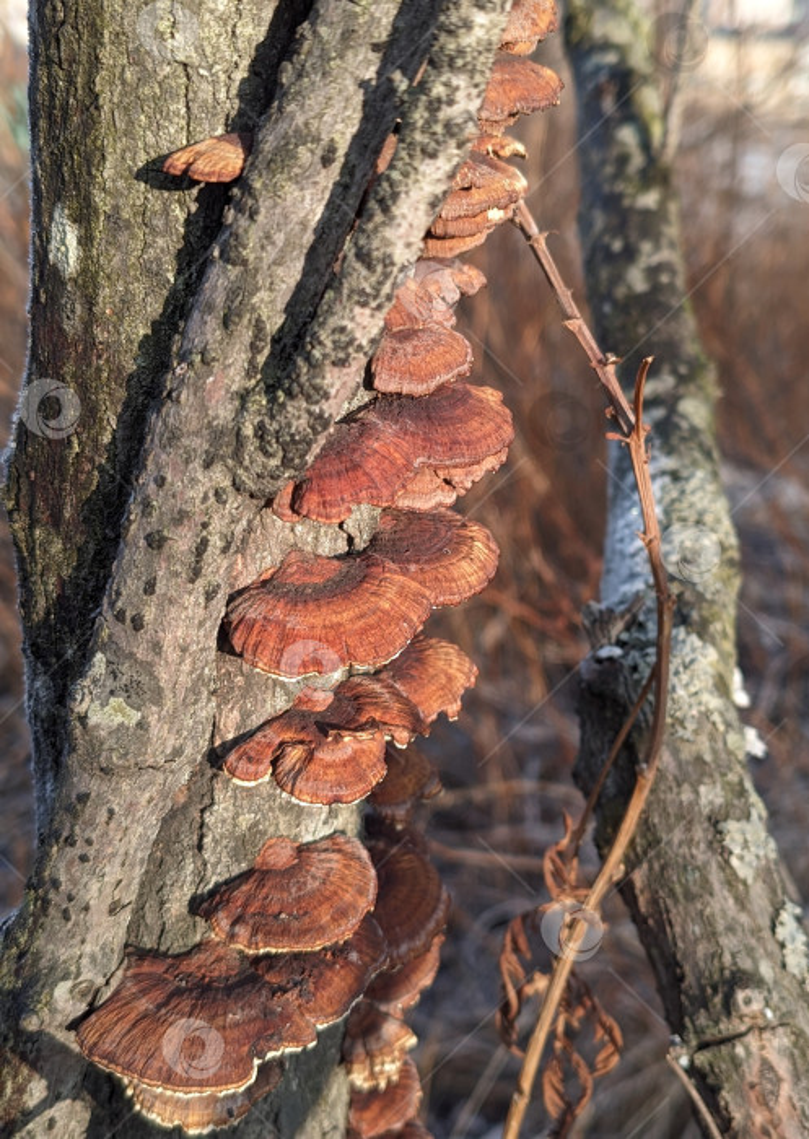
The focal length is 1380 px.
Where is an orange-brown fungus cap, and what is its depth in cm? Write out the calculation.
Pixel: (192, 1022)
Endpoints: (78, 1029), (306, 1017)
Apparent span = sqrt((306 - 78)**2 + (1029 - 1017)**2) = 228 px
True span ~ 4.7 cm
Distance from the camera = focal length * true span / apparent span = 1380 * 4.7 / 228 = 28.4 cm
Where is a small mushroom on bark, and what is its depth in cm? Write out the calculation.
Pixel: (402, 449)
Endpoints: (282, 498), (505, 407)
Apparent span = sqrt((505 - 282)**2 + (498 - 407)**2) = 241 px
True span ~ 5.2 cm
Distance from the camera = focal length * true span / apparent span = 1380 * 5.2 / 241 = 29.8 cm
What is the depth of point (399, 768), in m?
0.353
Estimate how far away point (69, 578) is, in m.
0.297
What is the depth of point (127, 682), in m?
0.273
